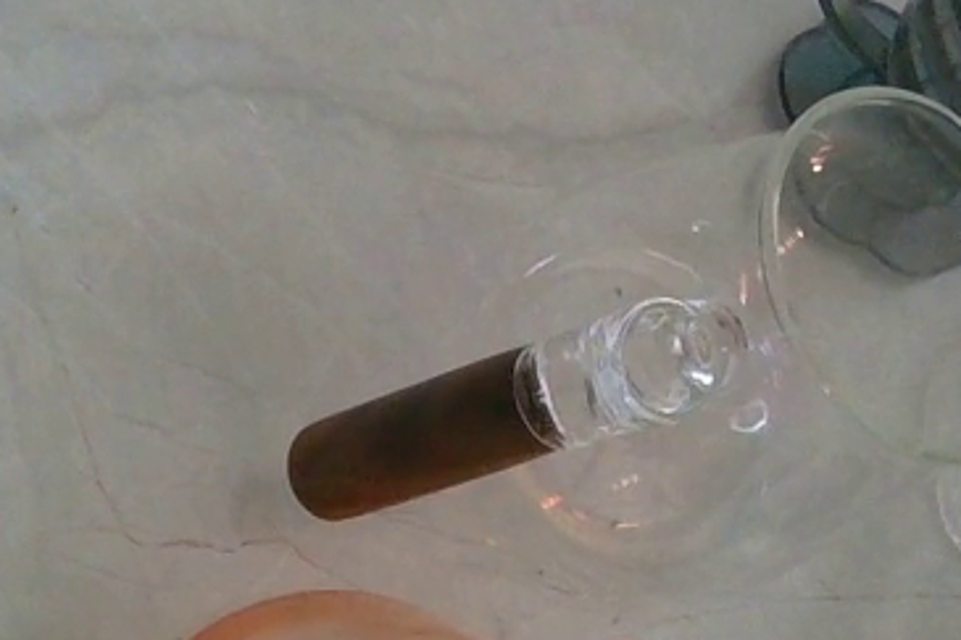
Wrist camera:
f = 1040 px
The physical width of the brown handle at column 446, row 433 comes out to 2.0cm.
